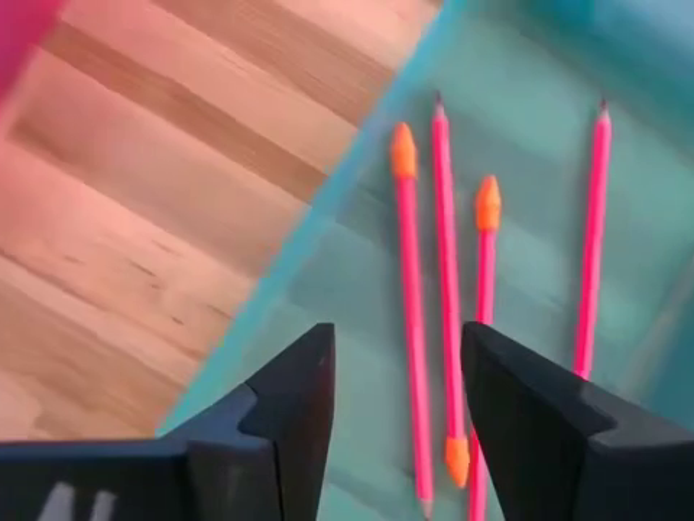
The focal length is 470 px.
Query: Looking at the front of a transparency of this image, is the salmon-pink pencil at 456,443 on the left or right of the pink pencil at 603,122?
Result: left
Query: With scissors working down from the picture's top, which of the pink pencil at 603,122 or the salmon-pink pencil at 456,443 do they reach first?
Result: the pink pencil
Query: Would denying that the salmon-pink pencil at 456,443 is to the left of the pink pencil at 603,122 be a mistake?
Result: yes
